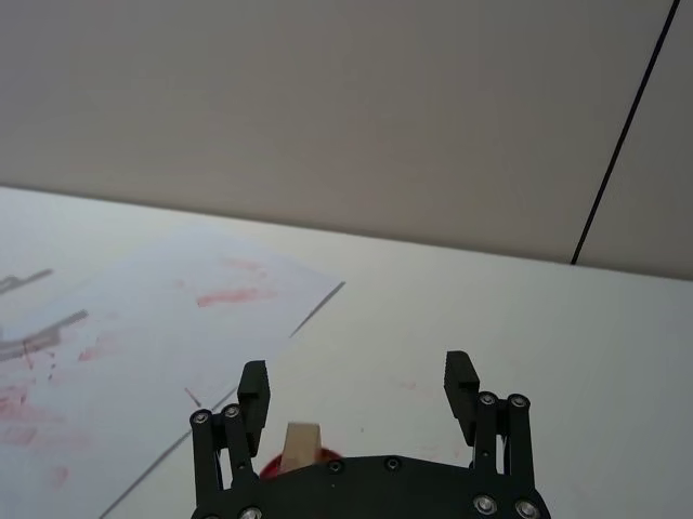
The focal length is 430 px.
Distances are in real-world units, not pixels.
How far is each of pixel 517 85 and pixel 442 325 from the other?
209mm

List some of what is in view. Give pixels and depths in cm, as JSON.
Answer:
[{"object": "stamp", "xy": [301, 442], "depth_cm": 23.2}]

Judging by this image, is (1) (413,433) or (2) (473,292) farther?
(2) (473,292)

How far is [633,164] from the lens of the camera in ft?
1.197

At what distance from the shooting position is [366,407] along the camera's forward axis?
0.299 metres

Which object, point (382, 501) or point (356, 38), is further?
point (356, 38)

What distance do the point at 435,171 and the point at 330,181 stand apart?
109mm

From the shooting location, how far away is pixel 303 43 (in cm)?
36.4

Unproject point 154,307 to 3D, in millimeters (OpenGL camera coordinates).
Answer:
(-170, -43, -379)

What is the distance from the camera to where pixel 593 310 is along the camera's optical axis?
0.382 meters

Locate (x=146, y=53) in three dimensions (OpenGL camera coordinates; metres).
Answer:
(-0.188, 0.197, -0.402)

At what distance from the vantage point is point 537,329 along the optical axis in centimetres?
36.4

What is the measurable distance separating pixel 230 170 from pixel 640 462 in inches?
17.15

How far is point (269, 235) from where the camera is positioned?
0.472m

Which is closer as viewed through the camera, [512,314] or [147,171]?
[512,314]

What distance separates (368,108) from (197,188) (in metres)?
0.228

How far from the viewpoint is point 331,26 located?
1.150 ft

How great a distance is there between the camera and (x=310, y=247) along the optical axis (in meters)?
0.456
